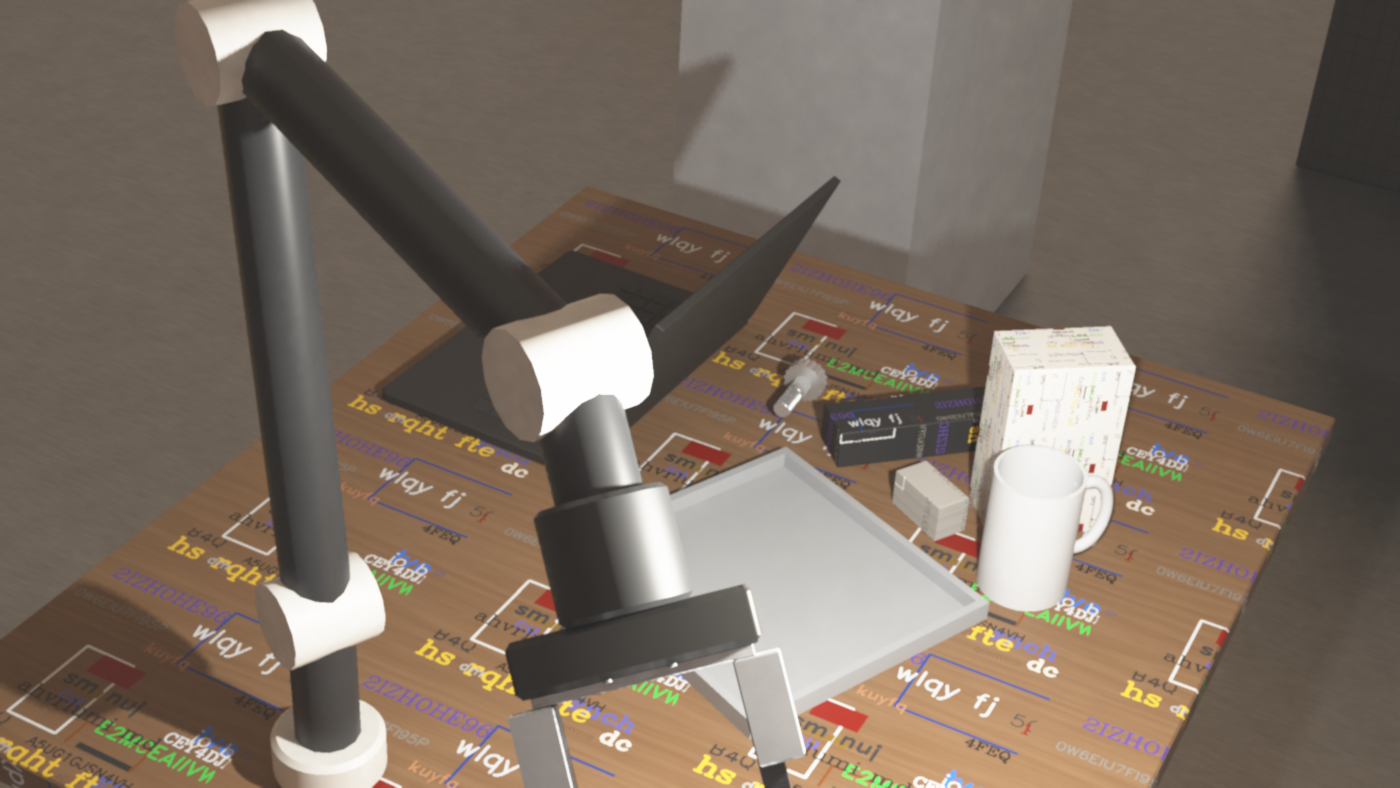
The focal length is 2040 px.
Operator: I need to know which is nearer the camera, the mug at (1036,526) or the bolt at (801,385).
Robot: the mug
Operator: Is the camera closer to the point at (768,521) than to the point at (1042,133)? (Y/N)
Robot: Y
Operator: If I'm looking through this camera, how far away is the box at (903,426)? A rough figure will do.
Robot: about 178cm
